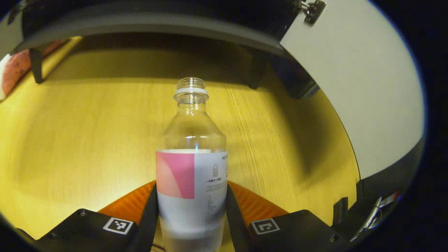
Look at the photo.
Where along the depth axis is the counter at (77, 138), counting from the camera?
[a] 3.5 cm
[b] 12.6 cm
[c] 24.0 cm
[d] 6.6 cm
b
Where along the depth axis is the bottle at (192, 186), counting from the camera?
[a] 3.8 cm
[b] 16.6 cm
[c] 10.2 cm
[d] 6.2 cm
c
Where along the depth axis is the surface at (86, 142), counting from the camera?
[a] 13.0 cm
[b] 7.2 cm
a
Where along the depth axis is the surface at (211, 233), counting from the camera?
[a] 10.1 cm
[b] 6.9 cm
a
Where along the depth axis is the surface at (123, 180), counting from the camera?
[a] 2.9 cm
[b] 13.2 cm
[c] 1.4 cm
[d] 6.2 cm
b
